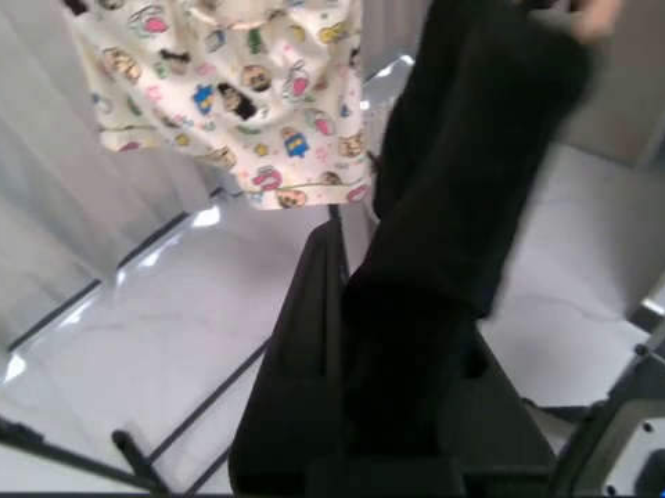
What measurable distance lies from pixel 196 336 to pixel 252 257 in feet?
1.035

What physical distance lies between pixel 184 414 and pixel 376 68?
157.7 centimetres

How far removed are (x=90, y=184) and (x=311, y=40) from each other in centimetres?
106.0

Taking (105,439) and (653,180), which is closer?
(105,439)

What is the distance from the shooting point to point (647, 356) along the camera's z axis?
403mm

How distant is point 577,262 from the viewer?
134.1 cm

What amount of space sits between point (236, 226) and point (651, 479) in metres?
1.404

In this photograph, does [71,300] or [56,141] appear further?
[71,300]

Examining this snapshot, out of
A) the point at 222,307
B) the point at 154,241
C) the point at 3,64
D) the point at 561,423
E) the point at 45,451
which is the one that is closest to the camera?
the point at 45,451

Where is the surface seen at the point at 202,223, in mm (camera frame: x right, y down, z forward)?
(-467, -92, 1619)

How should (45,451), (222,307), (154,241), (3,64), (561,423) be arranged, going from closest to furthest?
(45,451), (561,423), (3,64), (222,307), (154,241)

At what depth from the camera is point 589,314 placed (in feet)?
4.062

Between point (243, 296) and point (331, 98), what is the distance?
2.881 feet

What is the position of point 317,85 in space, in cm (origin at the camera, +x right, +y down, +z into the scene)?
(-2.2, -24.2, 66.5)

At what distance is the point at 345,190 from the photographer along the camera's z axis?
785 mm

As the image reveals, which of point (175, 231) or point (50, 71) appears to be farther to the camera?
point (175, 231)

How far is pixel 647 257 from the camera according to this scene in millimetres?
1322

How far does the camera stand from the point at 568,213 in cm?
145.2

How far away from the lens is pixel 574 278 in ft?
4.301

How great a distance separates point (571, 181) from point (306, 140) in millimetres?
1143

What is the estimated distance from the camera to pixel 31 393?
4.249ft

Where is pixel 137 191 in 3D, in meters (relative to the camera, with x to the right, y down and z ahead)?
(-0.647, -0.191, 1.483)

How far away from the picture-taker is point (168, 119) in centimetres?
74.6
